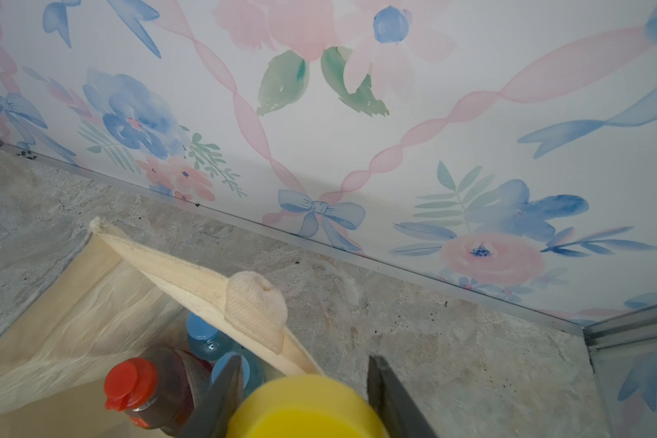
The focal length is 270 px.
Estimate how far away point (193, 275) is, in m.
0.157
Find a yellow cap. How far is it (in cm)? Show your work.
Position in the image: (304, 415)
Opposite edges: (232, 416), (377, 416)
Size in pixels = 377 - 232 = 145 px
True size ≈ 4.0 cm
Distance from the camera = focal length · true size / size in pixels = 270 · 4.0 / 145 = 7.4 cm
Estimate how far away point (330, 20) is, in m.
0.249
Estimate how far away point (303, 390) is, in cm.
7.4
